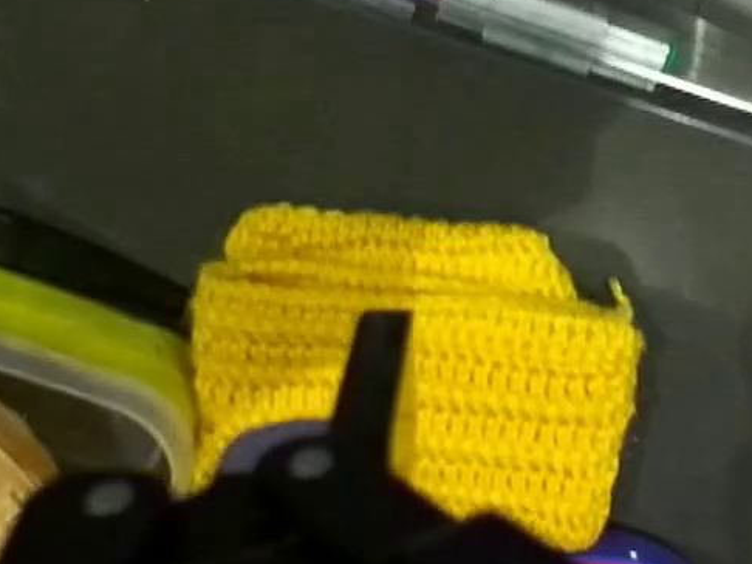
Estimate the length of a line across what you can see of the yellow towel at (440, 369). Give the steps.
Real size: about 17.2 cm
Opposite edges: (193, 324), (636, 405)
Size in pixels = sqrt((636 - 193)^2 + (405 - 324)^2) = 450 px
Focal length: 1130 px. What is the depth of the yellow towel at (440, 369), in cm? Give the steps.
Distance from the camera = focal length * real size / size in pixels = 1130 * 17.2 / 450 = 43.2 cm
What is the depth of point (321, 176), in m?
0.447
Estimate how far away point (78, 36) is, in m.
0.429
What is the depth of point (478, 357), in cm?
42.6
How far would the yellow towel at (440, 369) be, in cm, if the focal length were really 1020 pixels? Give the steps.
Distance from the camera = focal length * real size / size in pixels = 1020 * 17.2 / 450 = 39.0 cm
